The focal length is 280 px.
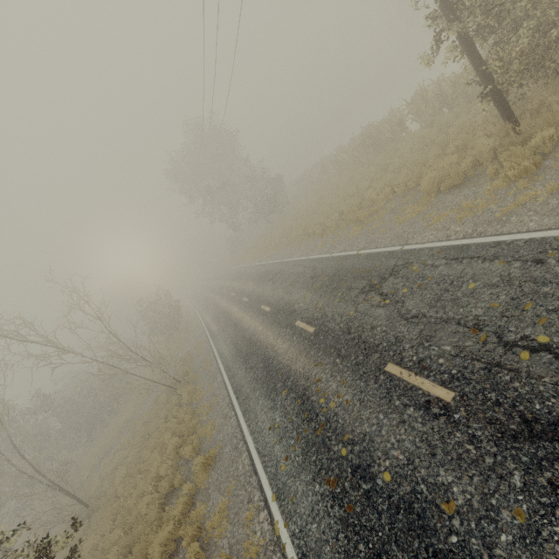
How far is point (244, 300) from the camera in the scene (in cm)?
1909

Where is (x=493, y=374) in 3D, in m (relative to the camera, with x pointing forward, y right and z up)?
(4.15, 3.17, -1.41)

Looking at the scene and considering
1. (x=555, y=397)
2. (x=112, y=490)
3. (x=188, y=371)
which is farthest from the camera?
(x=188, y=371)

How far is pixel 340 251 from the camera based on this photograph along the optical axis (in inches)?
495

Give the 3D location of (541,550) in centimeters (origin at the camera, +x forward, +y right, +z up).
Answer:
(274, 257, -266)

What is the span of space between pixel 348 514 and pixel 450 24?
448 inches

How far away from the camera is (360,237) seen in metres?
12.2

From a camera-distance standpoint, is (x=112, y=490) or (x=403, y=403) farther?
(x=112, y=490)

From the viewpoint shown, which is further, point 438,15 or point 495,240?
point 438,15

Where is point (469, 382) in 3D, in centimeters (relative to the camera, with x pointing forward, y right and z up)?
(432, 294, -159)

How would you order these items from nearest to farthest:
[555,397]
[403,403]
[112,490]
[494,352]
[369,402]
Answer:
[555,397]
[494,352]
[403,403]
[369,402]
[112,490]

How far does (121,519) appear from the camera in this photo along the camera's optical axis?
1009 cm

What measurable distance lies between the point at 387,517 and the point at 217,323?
17931 millimetres

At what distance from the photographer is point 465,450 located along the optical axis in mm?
3762

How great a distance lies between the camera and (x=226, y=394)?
11461 millimetres

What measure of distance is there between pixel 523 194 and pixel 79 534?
67.6 feet

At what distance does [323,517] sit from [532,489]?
311 cm

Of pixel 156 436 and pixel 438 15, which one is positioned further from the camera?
pixel 156 436

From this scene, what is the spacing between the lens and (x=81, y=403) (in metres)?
26.2

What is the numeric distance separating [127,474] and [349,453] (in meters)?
12.9

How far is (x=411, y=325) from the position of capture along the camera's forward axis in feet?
19.8

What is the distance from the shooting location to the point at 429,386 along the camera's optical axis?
4.77 m
